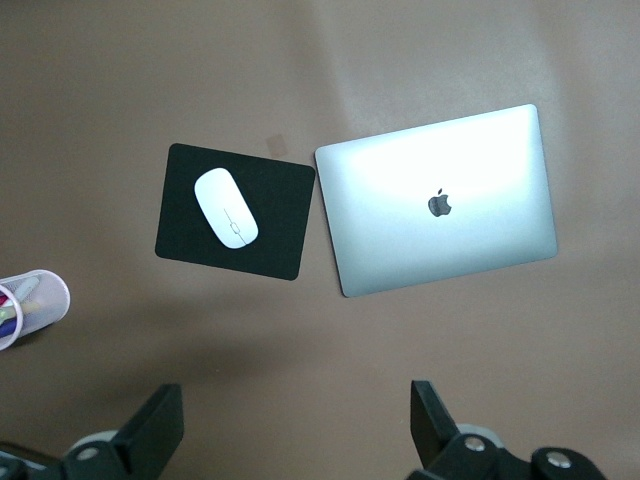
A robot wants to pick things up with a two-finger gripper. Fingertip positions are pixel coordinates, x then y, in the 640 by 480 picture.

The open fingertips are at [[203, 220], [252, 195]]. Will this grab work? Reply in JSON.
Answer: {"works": true}

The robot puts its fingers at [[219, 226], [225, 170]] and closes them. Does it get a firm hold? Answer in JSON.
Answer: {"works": false, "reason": "too_narrow"}

